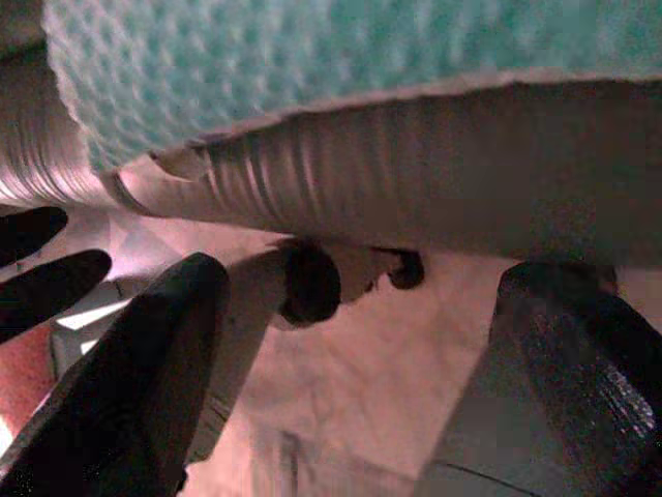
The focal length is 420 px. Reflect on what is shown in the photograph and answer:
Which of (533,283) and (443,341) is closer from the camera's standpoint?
(533,283)

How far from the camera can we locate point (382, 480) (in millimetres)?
945

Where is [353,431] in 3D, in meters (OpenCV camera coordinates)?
(0.053, 0.426, 0.941)

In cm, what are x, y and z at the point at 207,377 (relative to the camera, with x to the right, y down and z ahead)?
(-2.5, 2.7, 8.5)

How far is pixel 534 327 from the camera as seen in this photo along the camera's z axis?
8.6 centimetres

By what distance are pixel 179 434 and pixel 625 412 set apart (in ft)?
0.231

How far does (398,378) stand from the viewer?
864 mm

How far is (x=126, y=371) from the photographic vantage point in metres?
0.061

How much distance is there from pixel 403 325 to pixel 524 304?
30.07 inches

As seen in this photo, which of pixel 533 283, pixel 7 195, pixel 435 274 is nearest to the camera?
pixel 533 283

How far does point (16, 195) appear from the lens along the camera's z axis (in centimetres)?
52.4

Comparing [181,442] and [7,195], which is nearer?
[181,442]

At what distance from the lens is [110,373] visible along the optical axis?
0.061 m

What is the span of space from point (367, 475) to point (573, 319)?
3.373ft

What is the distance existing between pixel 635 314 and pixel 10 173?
2.043 ft

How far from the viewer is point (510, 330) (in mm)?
97

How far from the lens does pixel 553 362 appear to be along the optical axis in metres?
0.078

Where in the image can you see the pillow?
[341,51]
